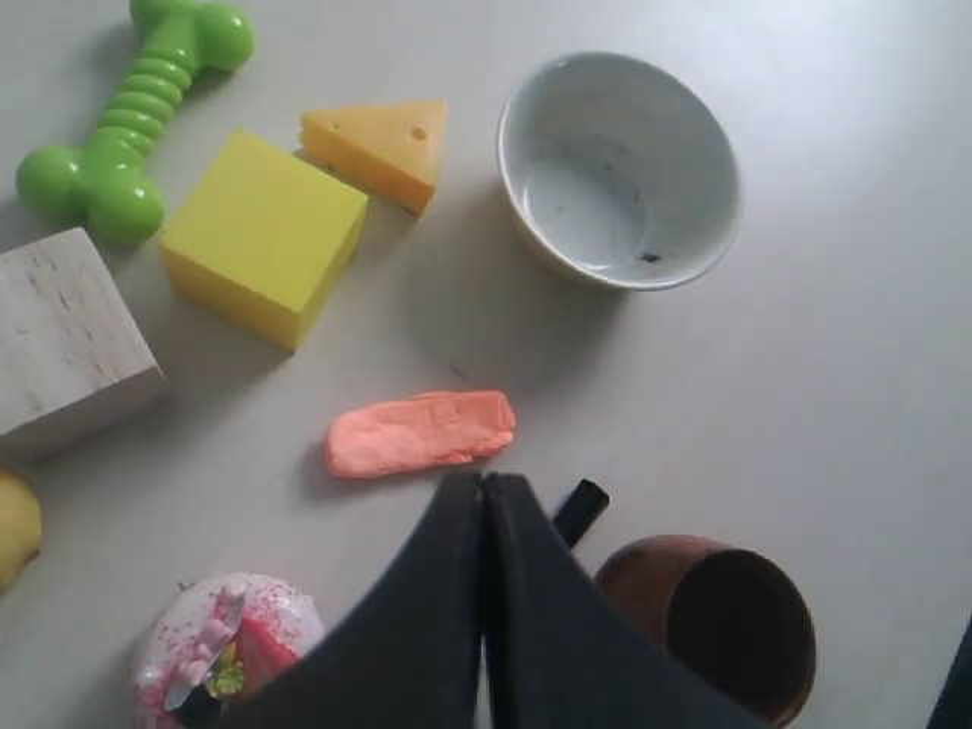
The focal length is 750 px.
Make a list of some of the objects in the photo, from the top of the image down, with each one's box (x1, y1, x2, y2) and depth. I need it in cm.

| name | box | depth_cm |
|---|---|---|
| green bone toy | [17, 0, 255, 245] | 31.5 |
| white bowl | [497, 52, 741, 290] | 41.1 |
| toy cheese wedge | [301, 100, 448, 214] | 35.0 |
| yellow cube | [161, 131, 368, 351] | 29.4 |
| white wooden block | [0, 229, 167, 459] | 26.2 |
| orange eraser | [325, 390, 516, 478] | 34.1 |
| black marker | [553, 478, 609, 548] | 34.5 |
| brown cup | [595, 536, 816, 727] | 30.9 |
| pink and white donut | [132, 573, 325, 729] | 25.9 |

